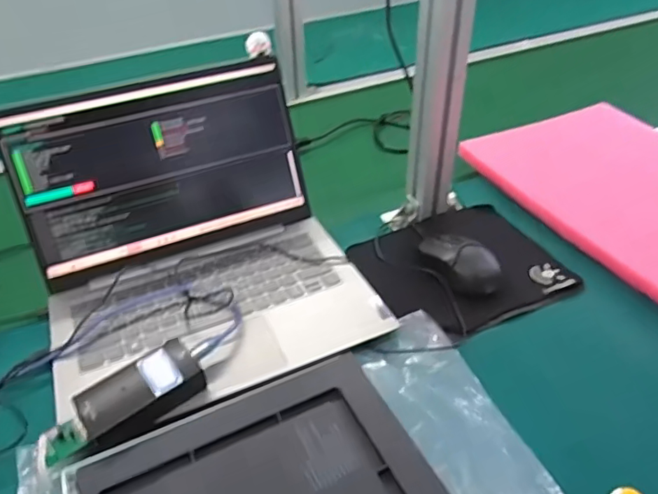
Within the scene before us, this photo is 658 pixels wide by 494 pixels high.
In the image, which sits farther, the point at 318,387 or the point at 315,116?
the point at 315,116

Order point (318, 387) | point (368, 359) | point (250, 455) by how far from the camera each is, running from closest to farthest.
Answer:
point (250, 455) → point (318, 387) → point (368, 359)

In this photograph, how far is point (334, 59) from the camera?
1.20 metres

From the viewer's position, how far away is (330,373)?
488 millimetres

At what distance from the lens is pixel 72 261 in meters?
0.60

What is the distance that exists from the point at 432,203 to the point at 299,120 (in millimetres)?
389

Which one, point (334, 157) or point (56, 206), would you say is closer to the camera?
point (56, 206)

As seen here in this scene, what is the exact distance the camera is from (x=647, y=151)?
0.76 meters

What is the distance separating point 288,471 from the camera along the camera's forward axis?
0.42m

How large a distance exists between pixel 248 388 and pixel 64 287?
26.2 centimetres

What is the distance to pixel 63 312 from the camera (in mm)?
577

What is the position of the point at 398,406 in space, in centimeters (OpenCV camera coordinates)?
(6.2, 14.4, 49.4)

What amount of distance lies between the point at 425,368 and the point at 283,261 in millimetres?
209

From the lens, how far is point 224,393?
19.17 inches

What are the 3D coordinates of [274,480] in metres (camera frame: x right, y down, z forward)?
(-0.041, 0.177, 0.415)

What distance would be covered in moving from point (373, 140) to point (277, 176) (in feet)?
0.95

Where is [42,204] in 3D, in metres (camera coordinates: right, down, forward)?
(-0.314, -0.047, 0.581)

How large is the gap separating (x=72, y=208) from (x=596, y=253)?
23.47 inches

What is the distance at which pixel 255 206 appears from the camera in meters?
0.68

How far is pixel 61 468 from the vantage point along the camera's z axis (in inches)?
16.87

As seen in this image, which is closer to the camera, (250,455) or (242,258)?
(250,455)

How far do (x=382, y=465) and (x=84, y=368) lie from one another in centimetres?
29.7

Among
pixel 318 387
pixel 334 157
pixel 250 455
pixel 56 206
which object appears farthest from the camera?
pixel 334 157
